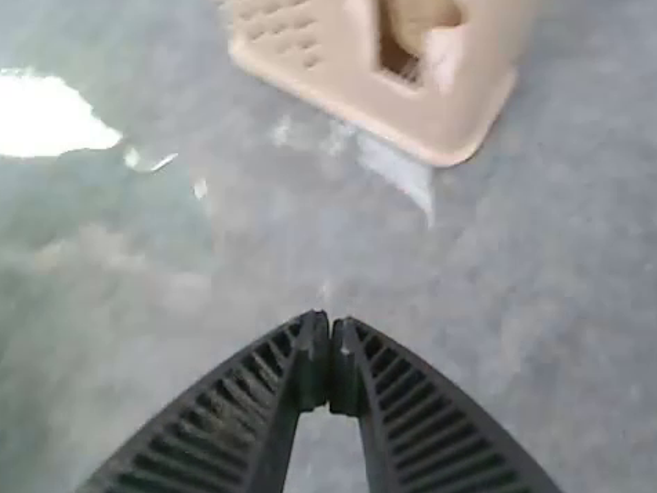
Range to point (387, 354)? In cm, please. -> around 11.7 centimeters
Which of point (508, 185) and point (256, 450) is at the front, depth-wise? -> point (256, 450)
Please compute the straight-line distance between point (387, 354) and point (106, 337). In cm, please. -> around 21.5 centimeters
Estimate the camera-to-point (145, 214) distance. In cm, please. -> around 31.3 centimeters
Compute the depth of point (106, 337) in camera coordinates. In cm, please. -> around 29.8 centimeters
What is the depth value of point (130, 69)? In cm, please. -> around 33.7 centimeters
